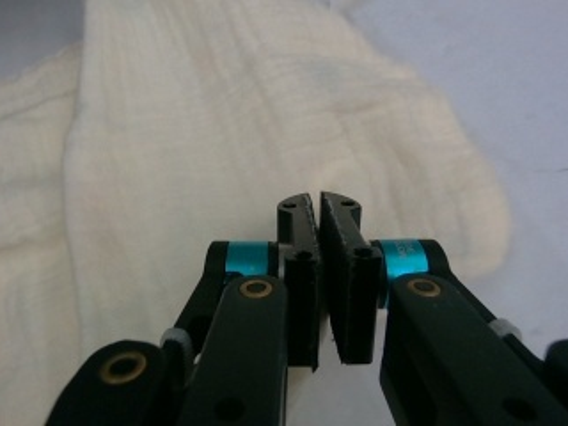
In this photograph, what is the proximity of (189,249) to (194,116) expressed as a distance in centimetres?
6.5

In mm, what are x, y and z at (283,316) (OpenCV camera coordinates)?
(0, 17, 63)

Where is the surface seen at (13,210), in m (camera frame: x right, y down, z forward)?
(-0.126, -0.001, 0.176)

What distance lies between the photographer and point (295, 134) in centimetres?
16.3

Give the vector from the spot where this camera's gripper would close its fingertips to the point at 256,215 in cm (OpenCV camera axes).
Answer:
(-1.7, -0.5, 3.8)

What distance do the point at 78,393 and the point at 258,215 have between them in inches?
4.09

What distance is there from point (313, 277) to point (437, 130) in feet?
0.390

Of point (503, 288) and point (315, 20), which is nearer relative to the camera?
point (503, 288)

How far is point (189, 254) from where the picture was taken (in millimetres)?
142

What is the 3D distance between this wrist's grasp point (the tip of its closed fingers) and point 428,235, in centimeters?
6.1

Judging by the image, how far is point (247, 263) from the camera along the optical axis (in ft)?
0.276

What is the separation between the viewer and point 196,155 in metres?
0.166

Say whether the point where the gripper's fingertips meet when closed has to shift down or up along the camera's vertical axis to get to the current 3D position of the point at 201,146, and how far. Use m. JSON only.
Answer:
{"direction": "up", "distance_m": 0.035}

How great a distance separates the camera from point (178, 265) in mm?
139

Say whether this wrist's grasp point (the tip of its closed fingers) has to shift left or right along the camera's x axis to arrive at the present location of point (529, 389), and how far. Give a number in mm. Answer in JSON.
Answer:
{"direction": "right", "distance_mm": 25}

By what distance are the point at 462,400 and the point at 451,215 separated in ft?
0.371

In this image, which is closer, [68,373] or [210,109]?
[68,373]

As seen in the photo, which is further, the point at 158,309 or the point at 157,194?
the point at 157,194

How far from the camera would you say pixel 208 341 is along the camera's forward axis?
0.189 feet

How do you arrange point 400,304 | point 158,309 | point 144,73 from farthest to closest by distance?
point 144,73, point 158,309, point 400,304

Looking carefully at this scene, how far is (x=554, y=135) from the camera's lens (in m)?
0.161

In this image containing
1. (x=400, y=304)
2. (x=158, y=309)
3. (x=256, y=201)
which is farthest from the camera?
(x=256, y=201)

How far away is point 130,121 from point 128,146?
0.041 feet

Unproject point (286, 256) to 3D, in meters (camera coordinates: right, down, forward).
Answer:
(0.000, 0.009, 0.080)

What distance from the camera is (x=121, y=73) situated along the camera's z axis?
17.5 centimetres

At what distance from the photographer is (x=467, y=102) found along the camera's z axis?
0.173 m
